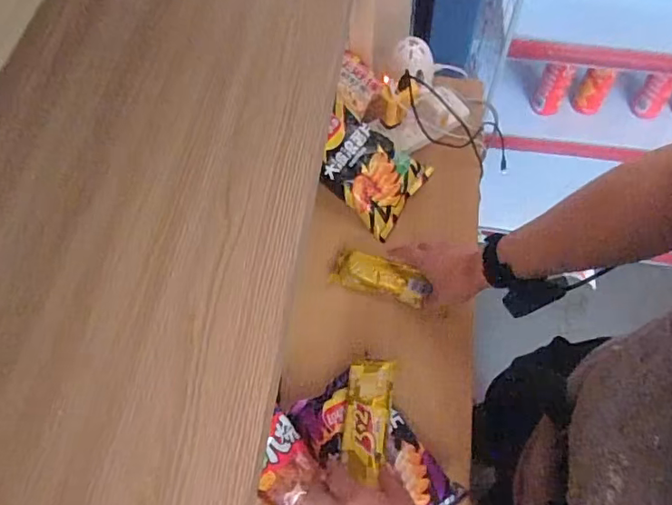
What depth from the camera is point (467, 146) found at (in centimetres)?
80.8

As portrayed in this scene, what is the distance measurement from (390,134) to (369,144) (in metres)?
0.071

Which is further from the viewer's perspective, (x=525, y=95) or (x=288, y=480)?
(x=525, y=95)

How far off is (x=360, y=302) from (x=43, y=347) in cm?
47.8

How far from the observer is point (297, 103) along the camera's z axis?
46.1cm

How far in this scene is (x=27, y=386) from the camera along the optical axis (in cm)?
37.6

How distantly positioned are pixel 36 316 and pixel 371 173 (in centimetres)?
47.8

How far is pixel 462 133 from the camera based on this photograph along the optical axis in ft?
2.664

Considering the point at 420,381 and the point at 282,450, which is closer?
the point at 282,450

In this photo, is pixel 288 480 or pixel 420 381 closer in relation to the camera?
pixel 288 480

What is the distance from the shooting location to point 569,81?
108.0 cm

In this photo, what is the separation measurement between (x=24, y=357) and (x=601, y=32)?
1.270 metres

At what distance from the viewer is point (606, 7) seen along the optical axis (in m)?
1.109

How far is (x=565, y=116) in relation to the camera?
118.1 centimetres

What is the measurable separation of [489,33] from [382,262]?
0.769 m

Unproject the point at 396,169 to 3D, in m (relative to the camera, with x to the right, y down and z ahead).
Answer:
(0.090, -0.122, 0.755)

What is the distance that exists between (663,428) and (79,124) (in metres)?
0.481

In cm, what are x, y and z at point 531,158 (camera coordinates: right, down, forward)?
(46.3, -22.2, 119.9)

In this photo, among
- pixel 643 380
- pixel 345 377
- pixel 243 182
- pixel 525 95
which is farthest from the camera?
pixel 525 95

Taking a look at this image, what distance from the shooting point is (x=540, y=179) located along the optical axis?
4.063ft

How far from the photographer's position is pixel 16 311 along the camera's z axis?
1.317 ft

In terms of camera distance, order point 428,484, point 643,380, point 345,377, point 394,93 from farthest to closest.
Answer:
point 394,93 > point 345,377 > point 428,484 > point 643,380

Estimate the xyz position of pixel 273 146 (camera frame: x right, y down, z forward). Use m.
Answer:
(-0.052, -0.090, 0.443)
